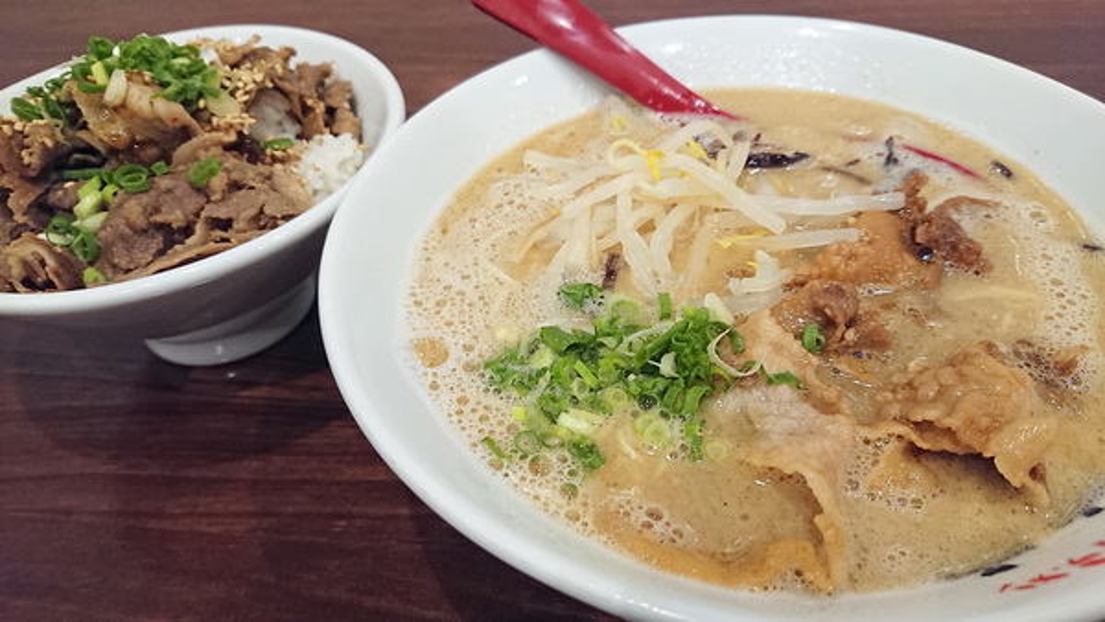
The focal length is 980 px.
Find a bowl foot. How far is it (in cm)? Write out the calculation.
Location: (238, 332)
Edge pixels: (166, 359), (314, 302)
Span in pixels = √((314 − 166)² + (359 − 302)²) = 159 px
Real span ≈ 5.1 cm
Distance = focal length × real span / span in pixels = 980 × 5.1 / 159 = 31.4 cm
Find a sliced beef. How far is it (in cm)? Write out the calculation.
Location: (807, 460)
Edge pixels: (778, 385), (848, 580)
Span in pixels = √((848 − 778)² + (580 − 385)²) = 207 px
Real span ≈ 4.8 cm
Distance = focal length × real span / span in pixels = 980 × 4.8 / 207 = 22.7 cm
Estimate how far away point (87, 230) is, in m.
0.294
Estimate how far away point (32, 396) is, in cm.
31.2
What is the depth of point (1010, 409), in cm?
22.4
